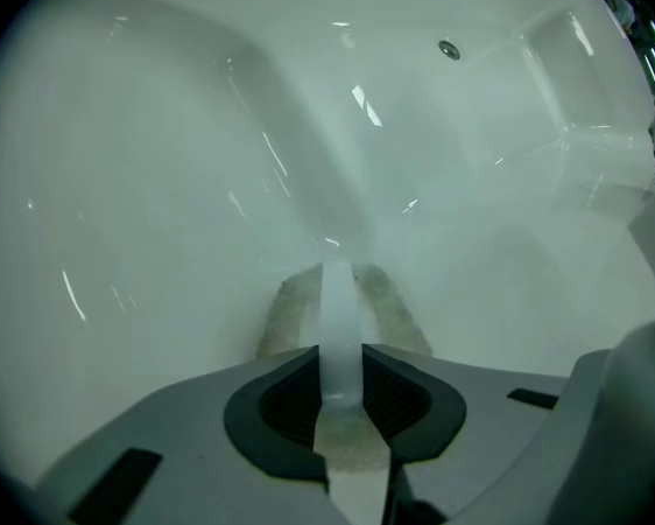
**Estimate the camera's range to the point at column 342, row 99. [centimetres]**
25.9 cm.

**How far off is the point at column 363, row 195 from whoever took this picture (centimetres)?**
29.9 cm.

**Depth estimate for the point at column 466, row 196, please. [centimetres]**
30.7 cm.

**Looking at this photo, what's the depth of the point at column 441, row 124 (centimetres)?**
27.7 cm.

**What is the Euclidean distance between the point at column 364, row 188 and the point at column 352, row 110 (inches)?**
6.1 in.

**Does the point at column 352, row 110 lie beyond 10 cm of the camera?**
Yes.

